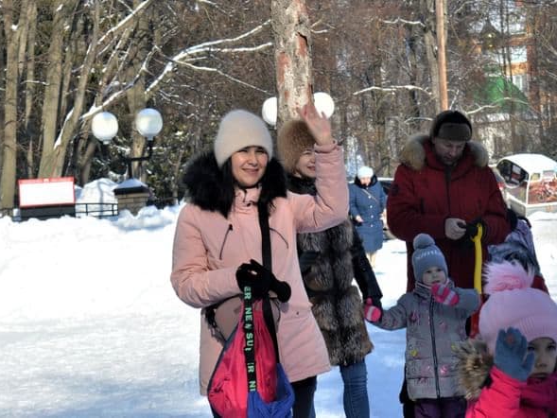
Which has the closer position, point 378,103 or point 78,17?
point 78,17

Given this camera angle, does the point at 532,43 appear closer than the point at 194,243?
No

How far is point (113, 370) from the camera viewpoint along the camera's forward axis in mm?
10313

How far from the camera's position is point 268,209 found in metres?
4.66

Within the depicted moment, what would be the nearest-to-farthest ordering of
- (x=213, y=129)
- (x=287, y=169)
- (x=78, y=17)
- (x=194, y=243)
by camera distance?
(x=194, y=243) < (x=287, y=169) < (x=78, y=17) < (x=213, y=129)

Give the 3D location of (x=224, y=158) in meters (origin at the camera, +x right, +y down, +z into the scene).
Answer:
(-0.20, -0.19, 4.68)

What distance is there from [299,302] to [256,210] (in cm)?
39

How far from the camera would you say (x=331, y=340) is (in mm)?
5969

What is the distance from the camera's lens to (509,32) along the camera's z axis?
6112 cm

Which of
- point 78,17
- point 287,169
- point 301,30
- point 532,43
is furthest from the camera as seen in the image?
point 532,43

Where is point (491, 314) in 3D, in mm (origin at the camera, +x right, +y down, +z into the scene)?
(685, 340, 3982)

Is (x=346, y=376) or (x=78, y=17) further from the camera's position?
(x=78, y=17)

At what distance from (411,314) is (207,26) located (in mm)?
29063

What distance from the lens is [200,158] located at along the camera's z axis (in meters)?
4.79

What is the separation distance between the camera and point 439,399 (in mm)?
5508

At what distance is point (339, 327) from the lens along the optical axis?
597 cm

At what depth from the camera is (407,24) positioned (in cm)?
3928

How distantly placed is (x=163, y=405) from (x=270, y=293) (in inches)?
160

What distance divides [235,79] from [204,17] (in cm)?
227

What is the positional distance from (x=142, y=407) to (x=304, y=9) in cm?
477

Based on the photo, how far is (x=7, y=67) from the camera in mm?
31846

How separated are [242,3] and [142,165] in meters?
9.68

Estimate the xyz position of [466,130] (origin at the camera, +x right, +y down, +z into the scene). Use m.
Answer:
(0.93, -0.39, 6.14)
